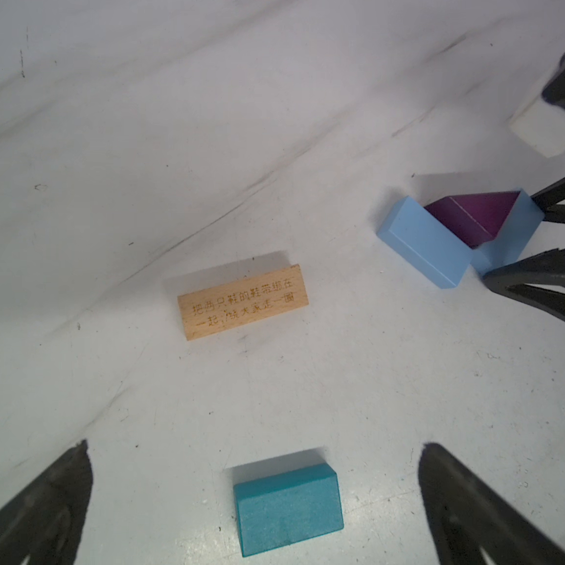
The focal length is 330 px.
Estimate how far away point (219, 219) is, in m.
0.204
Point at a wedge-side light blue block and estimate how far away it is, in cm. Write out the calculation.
Location: (287, 505)
Opposite edges: (238, 521), (339, 496)
Size in pixels = sqrt((339 - 238)**2 + (521 - 496)**2) = 104 px
Real size ~ 5.9 cm
Distance from the camera = focal length * real size / size in pixels = 330 * 5.9 / 104 = 18.7 cm
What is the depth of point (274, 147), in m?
0.216
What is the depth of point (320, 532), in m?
0.186
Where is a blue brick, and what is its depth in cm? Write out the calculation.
Location: (500, 252)
Opposite edges: (480, 274), (535, 204)
Size in pixels = sqrt((535 - 480)**2 + (274 - 204)**2) = 89 px
Real size ~ 6.0 cm
Distance from the camera = focal length * real size / size in pixels = 330 * 6.0 / 89 = 22.2 cm
